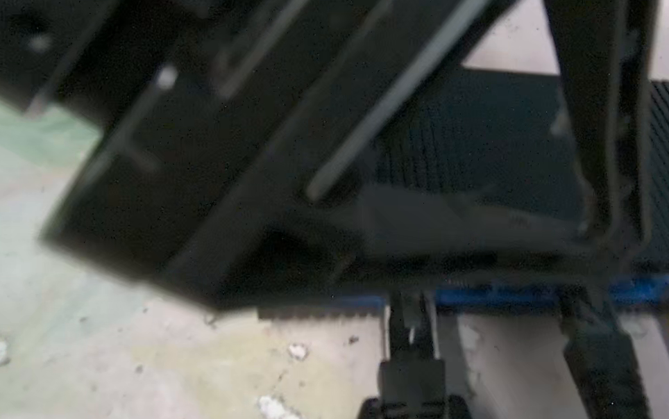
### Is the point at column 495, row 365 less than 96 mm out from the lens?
no

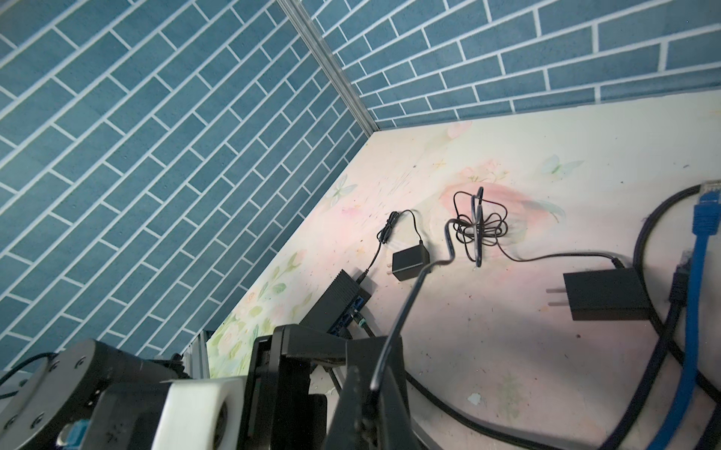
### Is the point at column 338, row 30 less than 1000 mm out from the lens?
yes

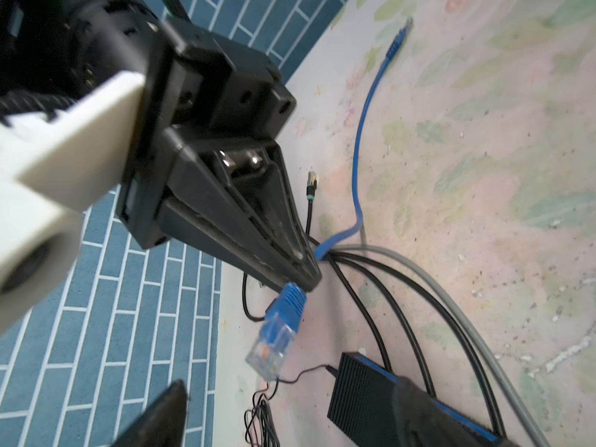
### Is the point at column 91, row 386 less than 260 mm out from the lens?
no

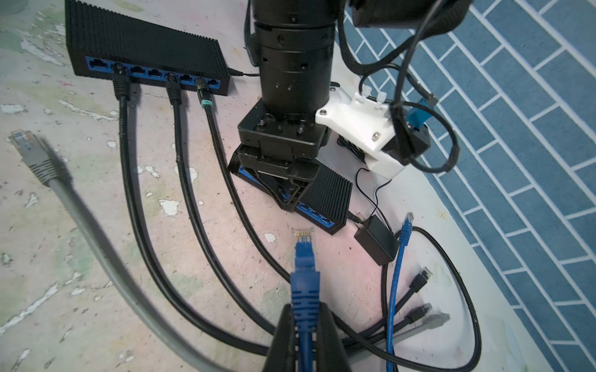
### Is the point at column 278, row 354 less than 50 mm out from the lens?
no

